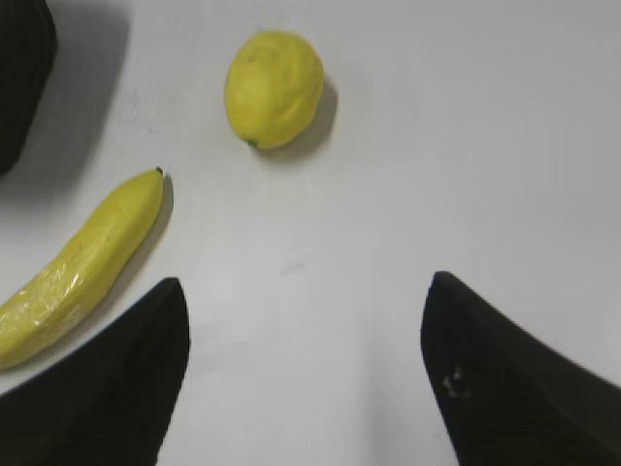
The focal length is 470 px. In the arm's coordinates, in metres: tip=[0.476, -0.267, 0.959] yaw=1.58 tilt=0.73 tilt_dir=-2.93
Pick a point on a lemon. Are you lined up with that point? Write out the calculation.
Lemon: pixel (275, 80)
Going straight down, the gripper lands at: (352, 337)
Error right in the image ≈ -0.034 m
Error up in the image ≈ 0.135 m
Image right, in the arm's axes = (cos(yaw), sin(yaw)) = (cos(1.58), sin(1.58)) = (-0.009, 1.000)
Image up, in the arm's axes = (-sin(yaw), cos(yaw)) = (-1.000, -0.009)
Move = error right × image right + error up × image up = -0.034 × (-0.009, 1.000) + 0.135 × (-1.000, -0.009) = (-0.135, -0.035) m
Target = tip + move = (0.476, -0.267) + (-0.135, -0.035) = (0.341, -0.302) m
Length of the move = √((-0.135)² + (-0.035)²) = 0.139 m
Lined up (within 0.02 m)? 0.139 ≥ 0.02, so no
